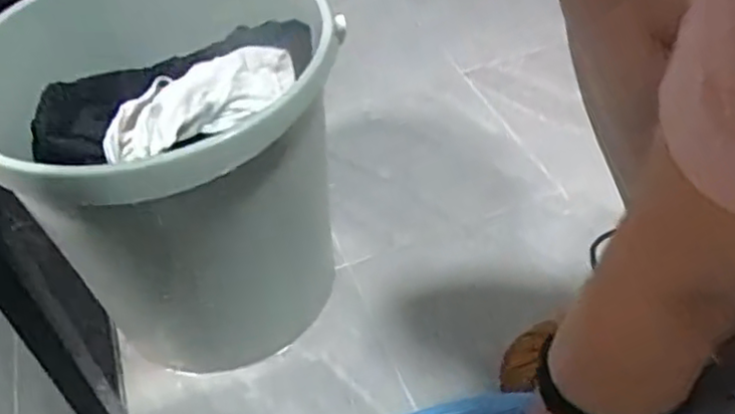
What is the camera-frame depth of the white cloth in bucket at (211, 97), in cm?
64.1
